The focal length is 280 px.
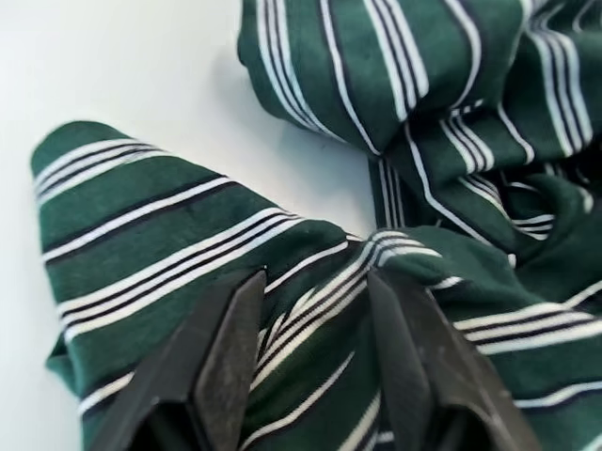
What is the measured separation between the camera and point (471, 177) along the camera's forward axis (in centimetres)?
10.9

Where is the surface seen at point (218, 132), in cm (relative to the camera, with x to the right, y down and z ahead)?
(-3.9, -5.0, 12.6)

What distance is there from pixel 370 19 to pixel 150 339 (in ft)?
0.407

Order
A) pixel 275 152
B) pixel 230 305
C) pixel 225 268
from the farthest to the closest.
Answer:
pixel 275 152 > pixel 225 268 > pixel 230 305

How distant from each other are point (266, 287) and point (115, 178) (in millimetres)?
60

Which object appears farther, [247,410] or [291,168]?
[291,168]

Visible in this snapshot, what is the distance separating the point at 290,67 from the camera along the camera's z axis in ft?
0.355

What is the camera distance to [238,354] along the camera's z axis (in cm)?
6.9

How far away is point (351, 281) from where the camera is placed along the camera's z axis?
0.311ft

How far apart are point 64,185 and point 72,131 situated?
0.024 metres

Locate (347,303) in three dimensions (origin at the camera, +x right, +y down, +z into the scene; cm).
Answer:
(1.3, 1.9, 9.3)

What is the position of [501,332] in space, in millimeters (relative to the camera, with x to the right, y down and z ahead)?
(50, 23, 74)

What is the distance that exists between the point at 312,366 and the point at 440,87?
10.5 cm

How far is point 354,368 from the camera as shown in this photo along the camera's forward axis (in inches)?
3.39

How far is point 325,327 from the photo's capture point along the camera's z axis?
0.091 meters

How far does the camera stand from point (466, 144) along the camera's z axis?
114 millimetres

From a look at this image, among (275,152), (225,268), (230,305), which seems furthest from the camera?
(275,152)

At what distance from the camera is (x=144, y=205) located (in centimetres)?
9.1

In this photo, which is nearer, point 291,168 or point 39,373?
point 39,373

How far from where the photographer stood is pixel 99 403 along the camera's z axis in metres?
0.075

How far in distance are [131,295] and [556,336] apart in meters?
0.112

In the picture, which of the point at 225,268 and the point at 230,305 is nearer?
the point at 230,305

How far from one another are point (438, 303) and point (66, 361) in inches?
4.40
